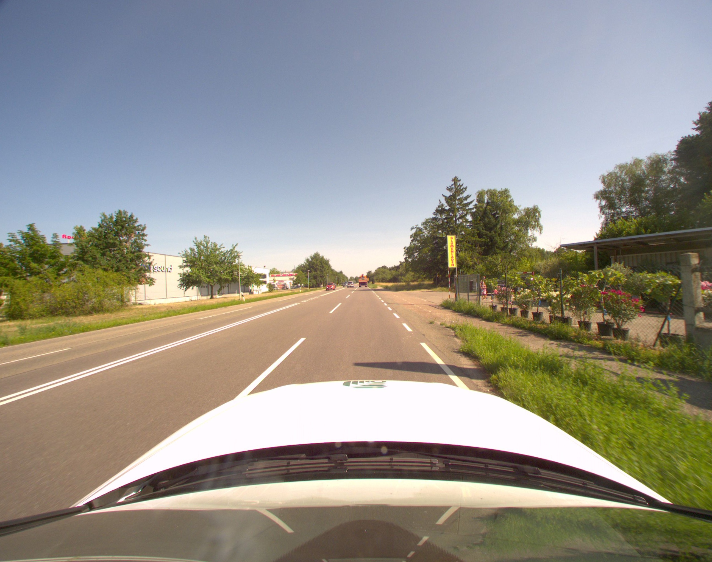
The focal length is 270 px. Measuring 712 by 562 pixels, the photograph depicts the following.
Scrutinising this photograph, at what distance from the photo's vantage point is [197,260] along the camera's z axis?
34.4m

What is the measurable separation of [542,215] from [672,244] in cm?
3760

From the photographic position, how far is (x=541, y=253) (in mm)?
46423

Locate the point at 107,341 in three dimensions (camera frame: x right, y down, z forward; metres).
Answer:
(-7.72, 1.86, 8.11)

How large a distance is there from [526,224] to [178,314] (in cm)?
5313

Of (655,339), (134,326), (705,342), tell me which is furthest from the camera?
(134,326)

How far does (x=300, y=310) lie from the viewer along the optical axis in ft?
48.9

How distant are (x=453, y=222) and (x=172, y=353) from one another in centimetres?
4093

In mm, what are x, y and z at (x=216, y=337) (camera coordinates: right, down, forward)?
(-4112, 1636, 7601)

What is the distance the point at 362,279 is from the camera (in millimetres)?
75798

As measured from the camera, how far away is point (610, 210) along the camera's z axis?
3567 cm

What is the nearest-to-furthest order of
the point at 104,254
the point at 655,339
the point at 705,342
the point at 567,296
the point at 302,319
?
the point at 705,342 → the point at 655,339 → the point at 567,296 → the point at 302,319 → the point at 104,254

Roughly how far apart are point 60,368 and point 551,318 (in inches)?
440

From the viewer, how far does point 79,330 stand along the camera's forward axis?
1069cm

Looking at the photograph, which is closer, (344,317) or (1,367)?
(1,367)

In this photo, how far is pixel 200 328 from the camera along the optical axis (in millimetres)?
9496

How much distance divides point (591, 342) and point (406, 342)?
14.0 feet

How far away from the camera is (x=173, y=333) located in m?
8.87

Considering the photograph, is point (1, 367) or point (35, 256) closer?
point (1, 367)

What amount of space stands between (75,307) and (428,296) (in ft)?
85.7

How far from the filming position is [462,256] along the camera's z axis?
34.1 metres

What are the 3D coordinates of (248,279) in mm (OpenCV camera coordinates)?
(-21147, 40, 50142)

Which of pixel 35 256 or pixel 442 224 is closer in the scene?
pixel 35 256
